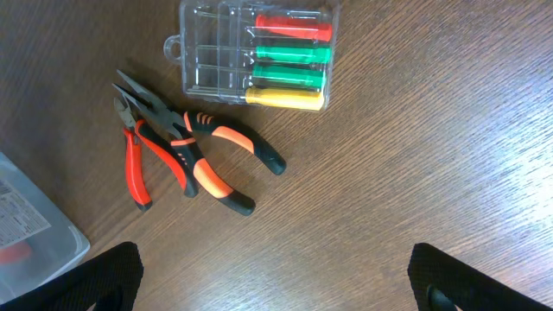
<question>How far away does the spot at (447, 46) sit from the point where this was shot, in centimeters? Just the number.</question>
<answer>17.8</answer>
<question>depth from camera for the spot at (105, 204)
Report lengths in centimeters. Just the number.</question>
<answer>30.0</answer>
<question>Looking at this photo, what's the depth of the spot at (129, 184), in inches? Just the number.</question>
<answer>10.6</answer>
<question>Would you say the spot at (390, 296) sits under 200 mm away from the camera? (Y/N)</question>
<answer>N.</answer>
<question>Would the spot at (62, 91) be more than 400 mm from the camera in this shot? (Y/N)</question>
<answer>N.</answer>
